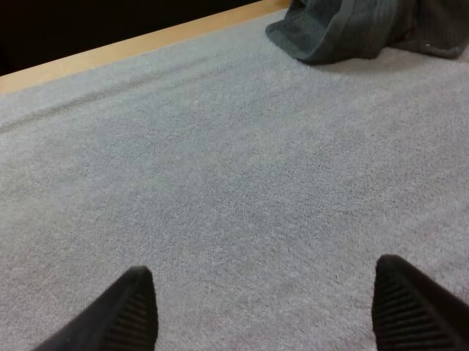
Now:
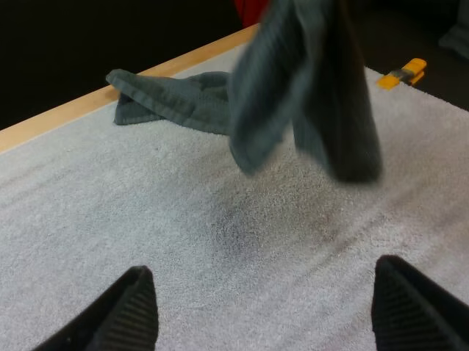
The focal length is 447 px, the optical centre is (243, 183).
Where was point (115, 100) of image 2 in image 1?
[286, 7]
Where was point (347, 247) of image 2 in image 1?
out of view
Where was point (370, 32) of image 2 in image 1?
out of view
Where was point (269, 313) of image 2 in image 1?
[426, 234]
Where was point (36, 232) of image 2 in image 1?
[192, 115]
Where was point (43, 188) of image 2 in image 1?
[204, 78]
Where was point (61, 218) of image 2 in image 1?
[217, 106]
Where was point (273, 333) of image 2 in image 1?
[428, 254]
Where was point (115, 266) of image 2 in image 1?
[261, 156]
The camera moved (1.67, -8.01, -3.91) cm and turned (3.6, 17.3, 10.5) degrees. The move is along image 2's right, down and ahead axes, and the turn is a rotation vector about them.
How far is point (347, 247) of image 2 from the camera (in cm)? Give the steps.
Match in image 1: out of view, so can't triangulate
Estimated depth ≈ 50.4 cm
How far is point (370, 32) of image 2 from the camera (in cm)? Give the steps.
Match in image 1: out of view, so can't triangulate
Estimated depth ≈ 133.7 cm
